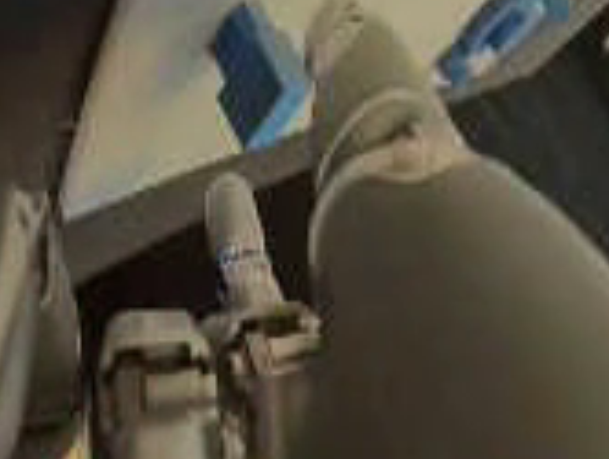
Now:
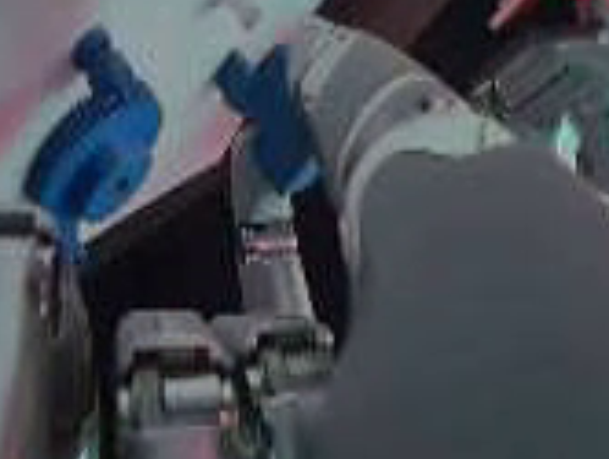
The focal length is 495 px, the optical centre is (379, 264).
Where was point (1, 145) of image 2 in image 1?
out of view
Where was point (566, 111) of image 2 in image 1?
out of view
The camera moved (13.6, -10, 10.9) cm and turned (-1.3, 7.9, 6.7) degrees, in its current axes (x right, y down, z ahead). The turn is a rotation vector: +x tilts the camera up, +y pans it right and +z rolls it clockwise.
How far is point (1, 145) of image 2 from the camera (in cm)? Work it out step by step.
Match in image 1: out of view, so can't triangulate
Estimated depth ≈ 13.0 cm
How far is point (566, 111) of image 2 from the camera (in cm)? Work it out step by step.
Match in image 1: out of view, so can't triangulate
Estimated depth ≈ 28.2 cm
